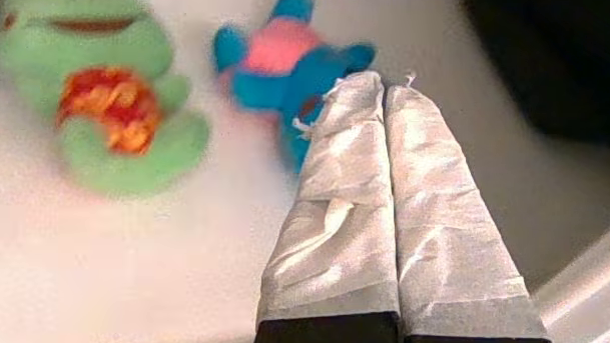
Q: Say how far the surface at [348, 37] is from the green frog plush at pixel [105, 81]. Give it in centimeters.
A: 27.0 centimetres
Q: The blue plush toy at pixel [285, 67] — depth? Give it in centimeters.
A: 51.6 centimetres
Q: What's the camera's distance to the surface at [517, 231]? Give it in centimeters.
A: 53.6 centimetres
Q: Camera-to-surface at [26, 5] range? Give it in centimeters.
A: 48.7 centimetres
